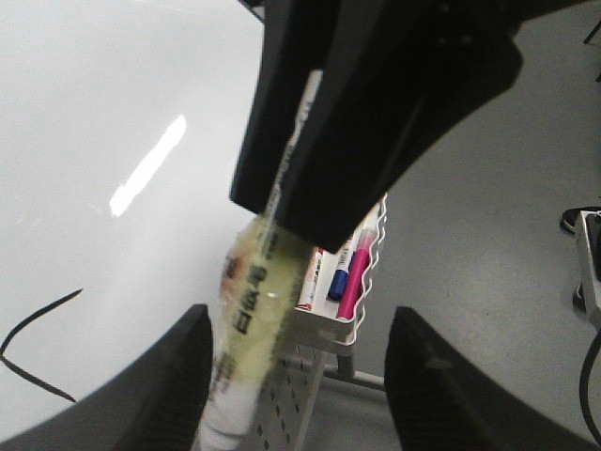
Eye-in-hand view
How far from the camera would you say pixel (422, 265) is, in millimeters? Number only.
1284

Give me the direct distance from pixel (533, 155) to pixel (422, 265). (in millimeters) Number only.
606

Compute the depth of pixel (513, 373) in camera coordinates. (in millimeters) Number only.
1066

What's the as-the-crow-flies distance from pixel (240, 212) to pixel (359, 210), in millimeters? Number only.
175

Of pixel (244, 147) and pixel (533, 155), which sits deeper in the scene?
pixel (533, 155)

